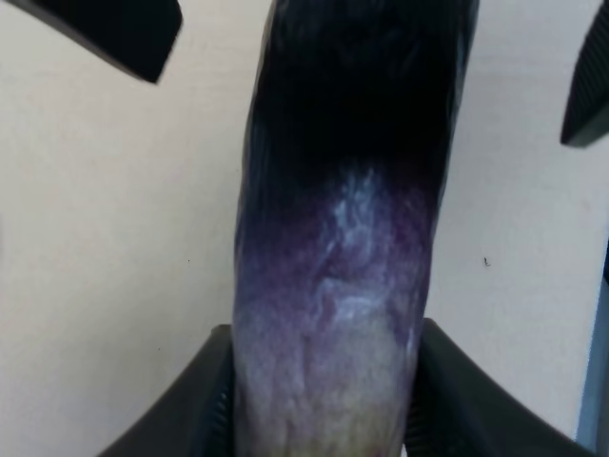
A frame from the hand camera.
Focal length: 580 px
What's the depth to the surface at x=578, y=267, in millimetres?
Estimated at 306 mm.
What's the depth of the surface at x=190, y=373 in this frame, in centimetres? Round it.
Approximately 10 cm.
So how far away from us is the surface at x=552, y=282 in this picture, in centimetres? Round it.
The surface at x=552, y=282 sits about 31 cm away.
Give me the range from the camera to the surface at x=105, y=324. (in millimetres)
Estimated at 351 mm.
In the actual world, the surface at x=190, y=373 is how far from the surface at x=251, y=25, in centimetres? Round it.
Somewhere around 29 cm.
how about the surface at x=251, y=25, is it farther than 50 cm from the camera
No.
